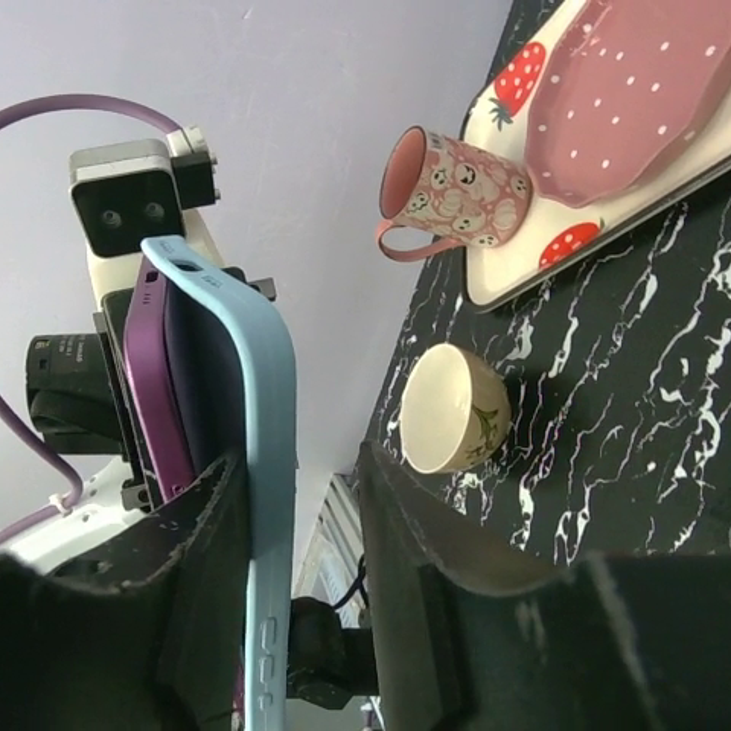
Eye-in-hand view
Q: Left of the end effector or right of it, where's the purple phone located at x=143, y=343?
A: left
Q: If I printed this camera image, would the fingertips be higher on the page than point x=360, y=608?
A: yes
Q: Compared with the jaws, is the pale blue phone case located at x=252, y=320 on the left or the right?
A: left
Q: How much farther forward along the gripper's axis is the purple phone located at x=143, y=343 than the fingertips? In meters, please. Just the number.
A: 0.015
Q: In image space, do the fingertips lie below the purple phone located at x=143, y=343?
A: yes
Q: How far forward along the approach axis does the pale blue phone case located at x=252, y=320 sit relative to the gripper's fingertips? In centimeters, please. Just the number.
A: 0.7
